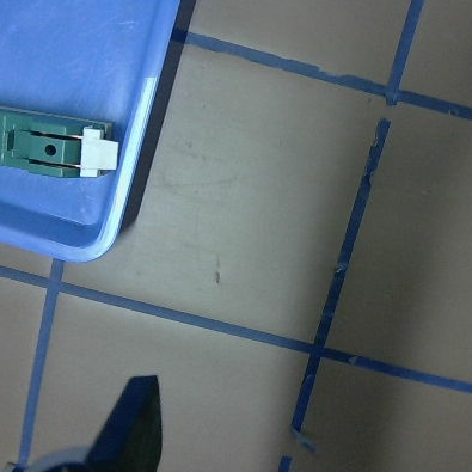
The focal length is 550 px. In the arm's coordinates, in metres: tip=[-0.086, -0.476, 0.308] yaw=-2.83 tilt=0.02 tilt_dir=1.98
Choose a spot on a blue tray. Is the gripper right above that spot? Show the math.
Blue tray: pixel (37, 5)
Going straight down, the gripper lands at: (298, 205)
Error right in the image: about -0.207 m
Error up in the image: about 0.167 m
Image right, in the arm's axes = (cos(yaw), sin(yaw)) = (cos(-2.83), sin(-2.83)) = (-0.952, -0.307)
Image up, in the arm's axes = (-sin(yaw), cos(yaw)) = (0.307, -0.952)
Move = error right * image right + error up * image up = -0.207 * (-0.952, -0.307) + 0.167 * (0.307, -0.952) = (0.248, -0.095) m
Target = tip + move = (-0.086, -0.476) + (0.248, -0.095) = (0.162, -0.571) m
Distance to move = sqrt(0.248^2 + (-0.095)^2) = 0.266 m
Lined up (within 0.02 m)? 0.266 >= 0.02, so no
